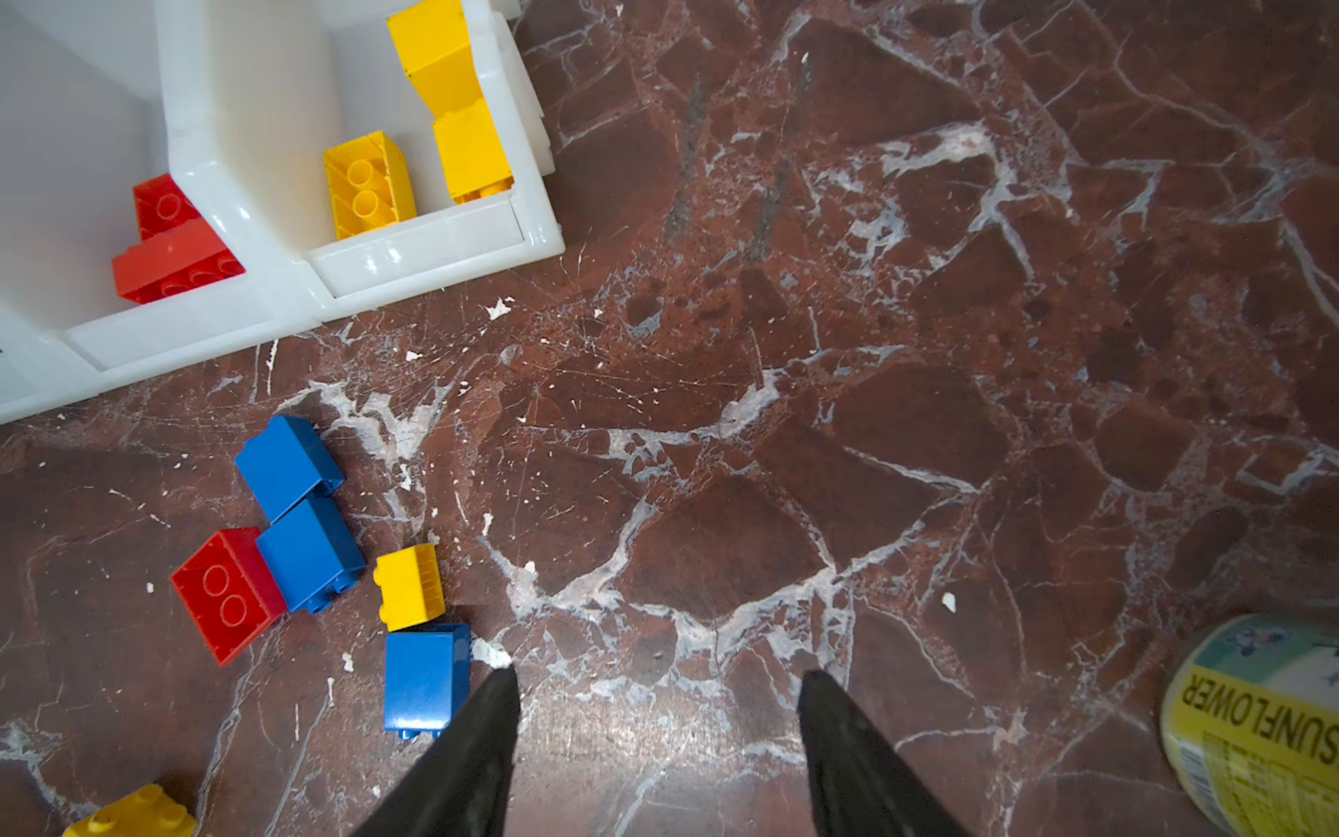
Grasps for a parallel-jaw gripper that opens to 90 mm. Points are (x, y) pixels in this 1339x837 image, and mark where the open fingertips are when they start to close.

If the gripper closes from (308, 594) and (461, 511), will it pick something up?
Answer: No

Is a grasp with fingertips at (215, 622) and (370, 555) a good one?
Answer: Yes

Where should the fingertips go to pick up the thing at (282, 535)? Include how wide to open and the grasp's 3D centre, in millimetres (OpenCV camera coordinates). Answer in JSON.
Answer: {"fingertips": [[244, 663], [360, 524]], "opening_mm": 83, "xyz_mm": [-169, 78, 228]}

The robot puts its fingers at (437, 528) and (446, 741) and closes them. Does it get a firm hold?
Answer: Yes

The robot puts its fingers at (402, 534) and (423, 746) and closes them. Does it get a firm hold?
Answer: Yes

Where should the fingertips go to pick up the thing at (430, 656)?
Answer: [[377, 645], [487, 619]]

